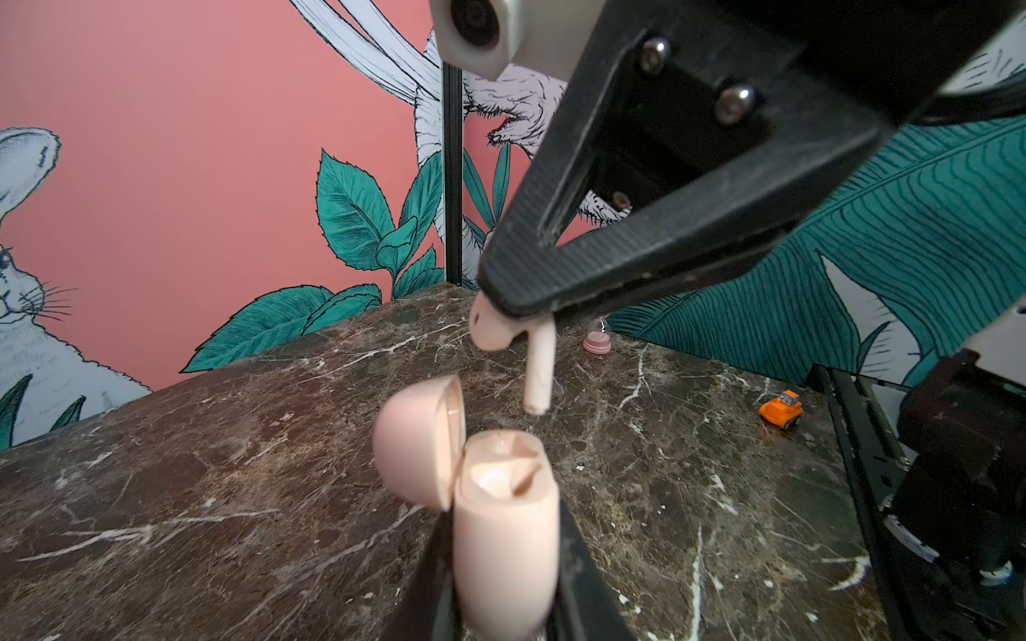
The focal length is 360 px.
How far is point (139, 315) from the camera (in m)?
0.451
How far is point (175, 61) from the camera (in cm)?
43.1
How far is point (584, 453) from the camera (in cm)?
38.4
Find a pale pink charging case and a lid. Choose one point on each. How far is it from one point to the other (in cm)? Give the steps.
Pale pink charging case: pixel (486, 477), depth ≈ 7.2 cm
Lid: pixel (418, 425), depth ≈ 7.0 cm
Gap across the image ≈ 1.7 cm
Depth gap = 7.2 − 7.0 = 0.2 cm
Straight-line distance = √(gap across the image² + depth gap²) = √(1.7² + 0.2²) = 1.7 cm
